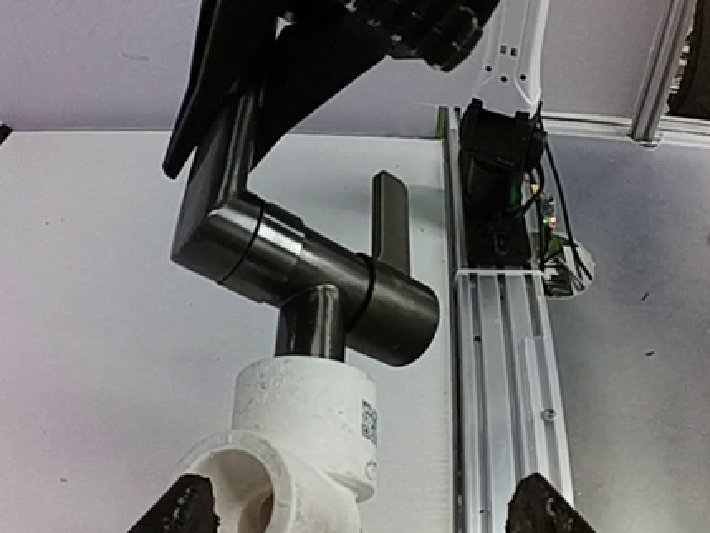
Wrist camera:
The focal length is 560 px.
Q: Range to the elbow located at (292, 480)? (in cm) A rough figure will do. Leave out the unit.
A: 10
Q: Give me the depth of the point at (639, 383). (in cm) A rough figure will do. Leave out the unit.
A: 48
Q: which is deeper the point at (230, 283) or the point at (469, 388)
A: point at (469, 388)
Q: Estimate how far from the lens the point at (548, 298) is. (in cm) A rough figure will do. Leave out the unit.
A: 56
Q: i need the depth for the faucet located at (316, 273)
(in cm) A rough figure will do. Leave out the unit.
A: 15
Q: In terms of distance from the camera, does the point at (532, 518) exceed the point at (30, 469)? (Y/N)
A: N
